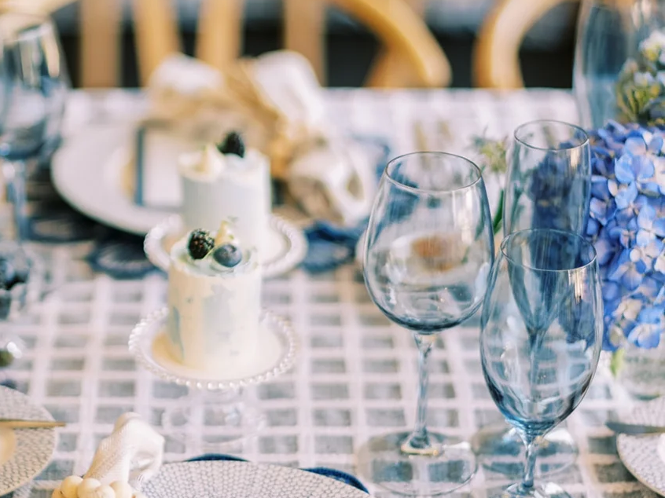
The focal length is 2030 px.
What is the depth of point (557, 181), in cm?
156.3
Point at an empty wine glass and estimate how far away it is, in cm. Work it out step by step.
Location: (539, 208)
Edge pixels: (519, 474), (552, 120)
Apparent size = √((552 − 519)² + (474 − 120)²) = 356 px
Actual size ≈ 27.5 cm
Depth = focal length × actual size ÷ apparent size = 2030 × 27.5 ÷ 356 = 156.8 cm
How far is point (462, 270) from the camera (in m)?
1.455
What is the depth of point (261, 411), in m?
1.562
